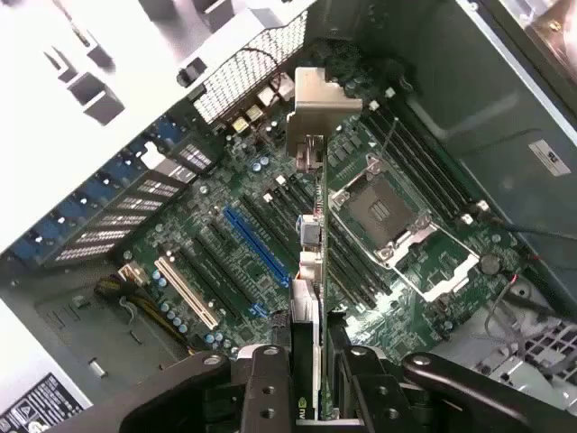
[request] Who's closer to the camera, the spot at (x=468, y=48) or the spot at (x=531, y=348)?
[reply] The spot at (x=468, y=48).
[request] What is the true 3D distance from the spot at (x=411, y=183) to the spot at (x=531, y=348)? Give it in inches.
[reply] 8.2 inches.
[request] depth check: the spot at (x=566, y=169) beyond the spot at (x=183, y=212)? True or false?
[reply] False.
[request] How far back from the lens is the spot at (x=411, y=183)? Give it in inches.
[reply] 14.1 inches.
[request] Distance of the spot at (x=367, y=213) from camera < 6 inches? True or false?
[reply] False.
